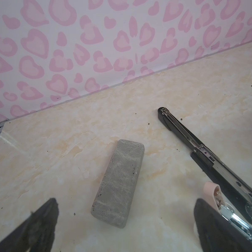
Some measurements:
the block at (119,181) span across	6.8 cm
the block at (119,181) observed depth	28.3 cm
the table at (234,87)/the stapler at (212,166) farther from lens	The table
